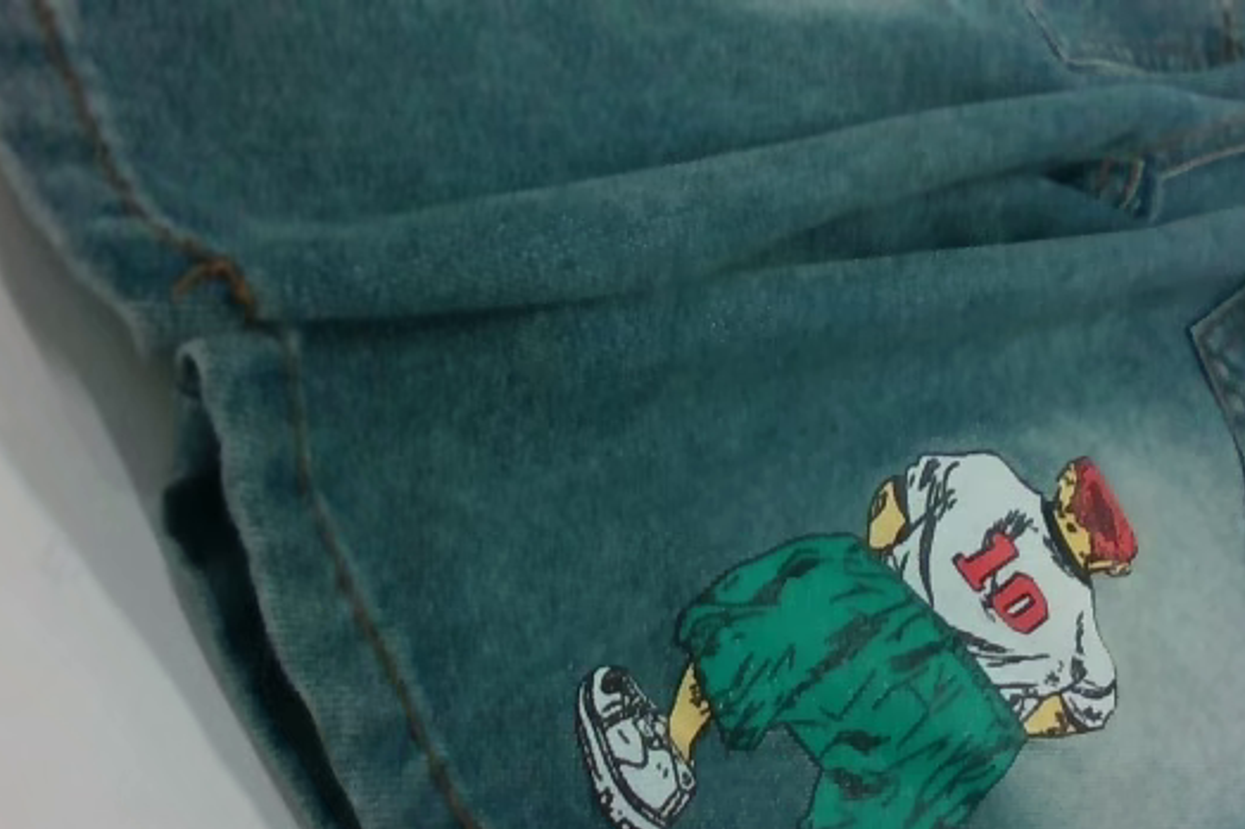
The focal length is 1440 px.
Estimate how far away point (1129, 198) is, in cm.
31.1
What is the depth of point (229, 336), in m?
0.177
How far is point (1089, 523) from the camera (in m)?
0.297
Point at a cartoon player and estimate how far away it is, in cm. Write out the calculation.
Pixel: (937, 642)
Edge pixels: (781, 547), (974, 807)
Size in pixels = √((974 - 781)² + (807 - 547)²) = 324 px
Actual size ≈ 5.6 cm
Depth = focal length · actual size / size in pixels = 1440 · 5.6 / 324 = 24.9 cm
